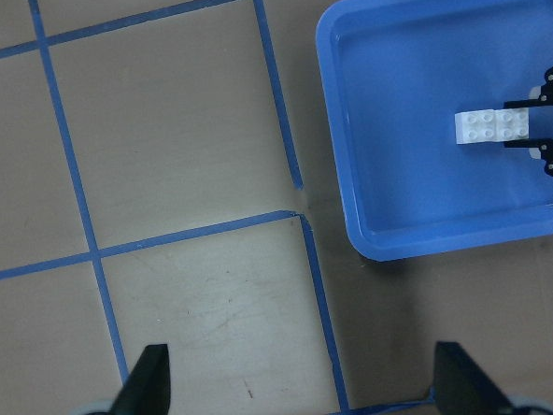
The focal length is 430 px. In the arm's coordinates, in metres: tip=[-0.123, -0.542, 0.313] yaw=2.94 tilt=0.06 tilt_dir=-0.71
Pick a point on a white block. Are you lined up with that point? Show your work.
White block: pixel (495, 125)
Spot straight below the gripper: (297, 222)
Gap right in the image ≈ 0.202 m
Gap up in the image ≈ 0.100 m
Image right, in the arm's axes = (cos(yaw), sin(yaw)) = (cos(2.94), sin(2.94)) = (-0.980, 0.200)
Image up, in the arm's axes = (-sin(yaw), cos(yaw)) = (-0.200, -0.980)
Move = gap right × image right + gap up × image up = 0.202 × (-0.980, 0.200) + 0.100 × (-0.200, -0.980) = (-0.218, -0.058) m
New position = tip + move = (-0.123, -0.542) + (-0.218, -0.058) = (-0.341, -0.600) m
Distance to move = √((-0.218)² + (-0.058)²) = 0.226 m
Lined up (within 0.02 m)? 0.226 ≥ 0.02, so no
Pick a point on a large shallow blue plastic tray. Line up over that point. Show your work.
Large shallow blue plastic tray: pixel (416, 55)
Spot straight below the gripper: (297, 222)
Gap right in the image ≈ 0.127 m
Gap up in the image ≈ 0.176 m
Image right, in the arm's axes = (cos(yaw), sin(yaw)) = (cos(2.94), sin(2.94)) = (-0.980, 0.200)
Image up, in the arm's axes = (-sin(yaw), cos(yaw)) = (-0.200, -0.980)
Move = gap right × image right + gap up × image up = 0.127 × (-0.980, 0.200) + 0.176 × (-0.200, -0.980) = (-0.160, -0.147) m
New position = tip + move = (-0.123, -0.542) + (-0.160, -0.147) = (-0.283, -0.689) m
Distance to move = √((-0.160)² + (-0.147)²) = 0.217 m
Lined up before moving (within 0.02 m)? 0.217 ≥ 0.02, so no
